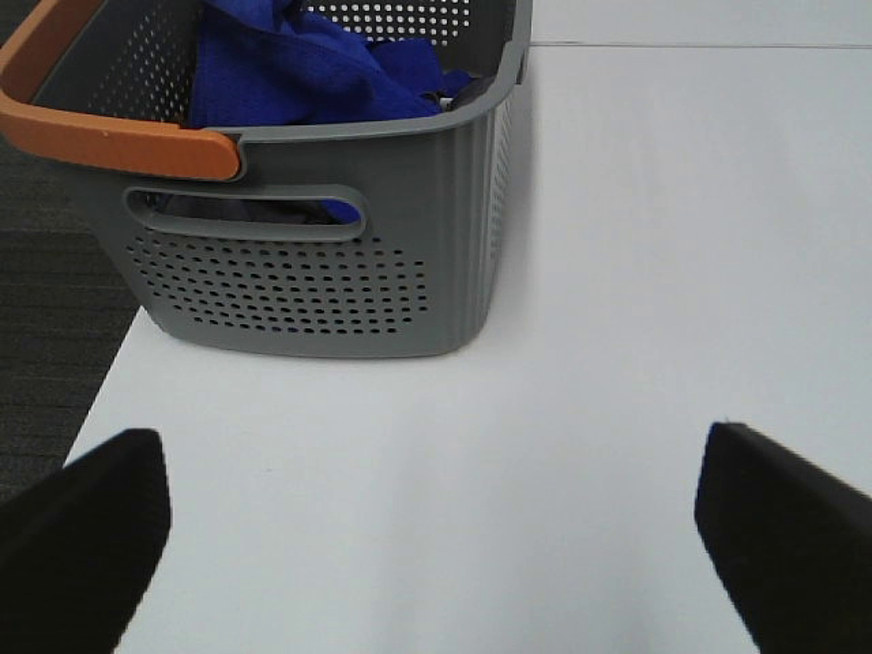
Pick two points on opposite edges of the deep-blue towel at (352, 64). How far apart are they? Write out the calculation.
True span ≈ 19.5 cm
Edges: (196, 64), (439, 64)
Apparent span = 439 - 196 = 243 px
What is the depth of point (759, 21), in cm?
69.3
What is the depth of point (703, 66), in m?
0.648
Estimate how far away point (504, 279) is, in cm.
48.4
